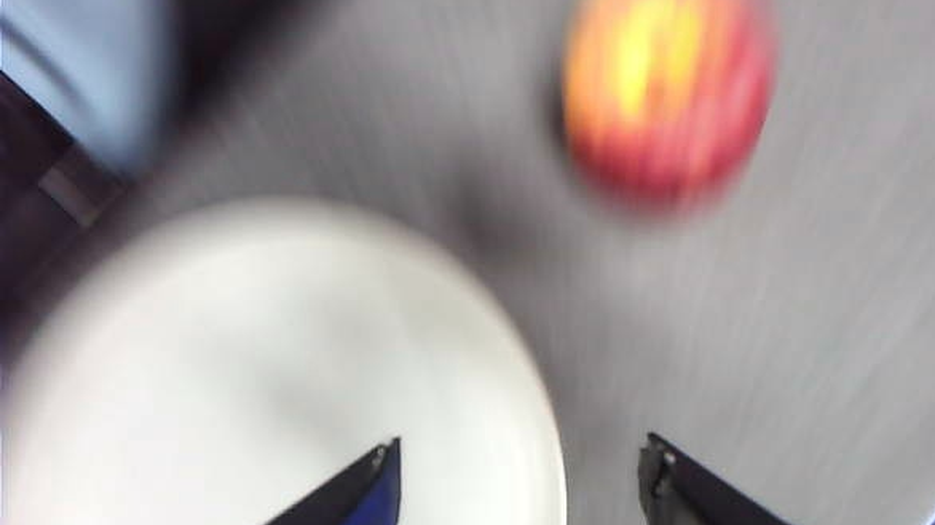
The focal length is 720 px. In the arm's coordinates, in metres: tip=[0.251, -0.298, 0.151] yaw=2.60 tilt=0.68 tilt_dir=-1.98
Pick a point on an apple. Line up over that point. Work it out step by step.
Apple: pixel (670, 72)
Where the gripper would land: (562, 505)
Error right in the picture ~ 0.044 m
Error up in the picture ~ 0.144 m
Picture right, in the arm's axes = (cos(yaw), sin(yaw)) = (cos(2.60), sin(2.60)) = (-0.857, 0.516)
Picture up, in the arm's axes = (-sin(yaw), cos(yaw)) = (-0.516, -0.857)
Move = error right * picture right + error up * picture up = 0.044 * (-0.857, 0.516) + 0.144 * (-0.516, -0.857) = (-0.112, -0.101) m
New position = tip + move = (0.251, -0.298) + (-0.112, -0.101) = (0.139, -0.399) m
Distance to move = sqrt((-0.112)**2 + (-0.101)**2) = 0.151 m
Already lined up (within 0.02 m)? 0.151 >= 0.02, so no
